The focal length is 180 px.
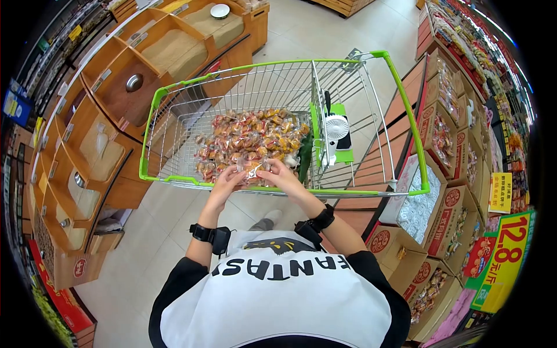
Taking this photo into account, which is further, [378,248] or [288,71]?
[288,71]

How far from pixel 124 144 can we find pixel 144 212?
0.761 meters

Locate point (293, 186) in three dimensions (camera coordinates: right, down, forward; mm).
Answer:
(54, 46, 392)

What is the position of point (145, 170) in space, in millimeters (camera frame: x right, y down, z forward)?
(-476, 17, 560)

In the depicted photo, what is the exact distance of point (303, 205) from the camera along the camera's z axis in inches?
15.33

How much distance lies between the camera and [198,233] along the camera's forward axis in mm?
369

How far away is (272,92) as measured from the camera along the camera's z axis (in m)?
1.581

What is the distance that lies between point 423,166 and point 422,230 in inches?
15.41

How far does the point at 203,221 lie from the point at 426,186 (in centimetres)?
65.4

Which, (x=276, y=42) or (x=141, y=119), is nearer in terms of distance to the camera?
(x=141, y=119)

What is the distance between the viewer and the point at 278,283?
0.201 meters

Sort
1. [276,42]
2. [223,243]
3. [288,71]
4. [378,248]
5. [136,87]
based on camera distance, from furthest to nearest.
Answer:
[276,42]
[288,71]
[136,87]
[378,248]
[223,243]

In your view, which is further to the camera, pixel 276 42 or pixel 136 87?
pixel 276 42

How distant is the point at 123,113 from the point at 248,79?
44.39 inches

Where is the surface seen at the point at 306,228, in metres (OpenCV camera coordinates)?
(0.084, 0.142, 0.379)

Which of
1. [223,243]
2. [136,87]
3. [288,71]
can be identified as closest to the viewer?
[223,243]

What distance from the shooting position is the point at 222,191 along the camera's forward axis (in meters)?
0.393

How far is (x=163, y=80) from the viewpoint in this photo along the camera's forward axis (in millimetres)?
818

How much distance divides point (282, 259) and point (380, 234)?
1.849ft

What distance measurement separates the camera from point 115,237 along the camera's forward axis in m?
1.096

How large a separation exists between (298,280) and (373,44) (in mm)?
2624

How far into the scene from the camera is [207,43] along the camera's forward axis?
87.1cm

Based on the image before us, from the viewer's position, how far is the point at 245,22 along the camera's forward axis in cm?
97.7
